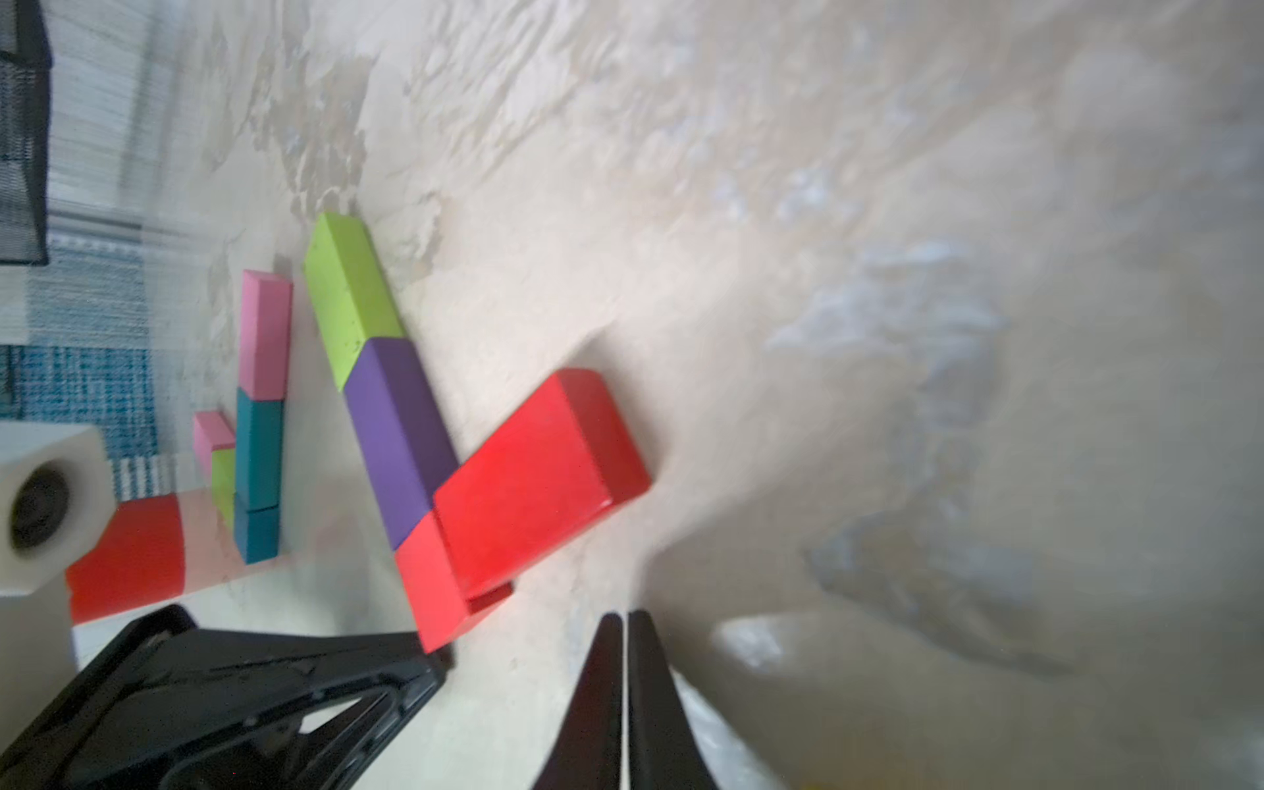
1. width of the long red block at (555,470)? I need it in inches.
1.2 in
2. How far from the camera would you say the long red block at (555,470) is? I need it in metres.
0.096 m
